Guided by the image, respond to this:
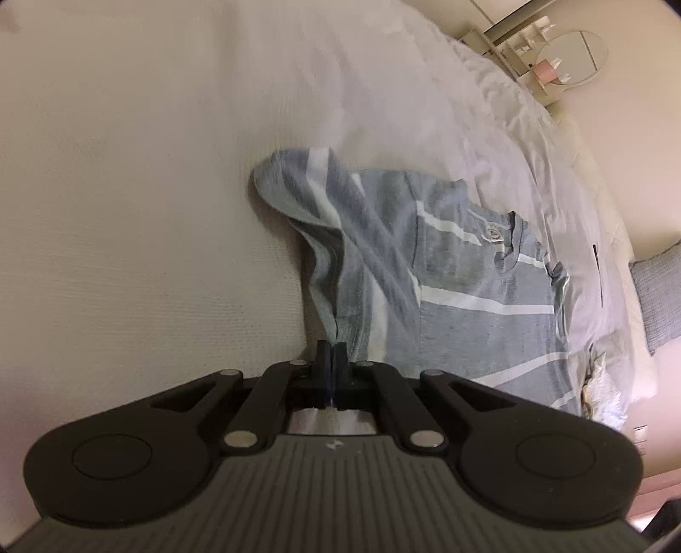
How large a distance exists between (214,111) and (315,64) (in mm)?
137

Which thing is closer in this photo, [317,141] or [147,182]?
[147,182]

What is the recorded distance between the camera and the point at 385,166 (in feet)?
0.859

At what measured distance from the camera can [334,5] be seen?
0.343m

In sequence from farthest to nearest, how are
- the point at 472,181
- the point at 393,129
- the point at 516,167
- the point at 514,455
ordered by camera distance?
the point at 516,167
the point at 472,181
the point at 393,129
the point at 514,455

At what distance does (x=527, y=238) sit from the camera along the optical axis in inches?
17.63

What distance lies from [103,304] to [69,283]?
0.018 meters

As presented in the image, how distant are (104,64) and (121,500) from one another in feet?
0.649

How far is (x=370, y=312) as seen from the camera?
0.191 m

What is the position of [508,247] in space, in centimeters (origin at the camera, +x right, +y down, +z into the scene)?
(23.7, -3.5, 39.3)

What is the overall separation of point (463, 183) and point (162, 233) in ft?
1.076

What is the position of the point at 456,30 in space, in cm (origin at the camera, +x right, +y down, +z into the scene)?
(70.4, -143.0, 135.8)

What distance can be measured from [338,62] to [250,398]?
31.6 cm

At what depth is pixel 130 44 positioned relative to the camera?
4.84 inches

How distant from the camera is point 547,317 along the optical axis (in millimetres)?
433

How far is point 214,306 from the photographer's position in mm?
135

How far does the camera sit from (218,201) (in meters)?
0.151

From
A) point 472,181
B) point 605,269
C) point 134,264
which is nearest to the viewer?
point 134,264

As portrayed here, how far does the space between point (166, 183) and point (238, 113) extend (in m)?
0.071

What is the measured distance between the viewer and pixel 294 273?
0.170 meters

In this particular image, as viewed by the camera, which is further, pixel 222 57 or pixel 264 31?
pixel 264 31

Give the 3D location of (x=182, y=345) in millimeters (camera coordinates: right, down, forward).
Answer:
(-65, 30, 121)

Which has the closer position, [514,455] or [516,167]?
[514,455]
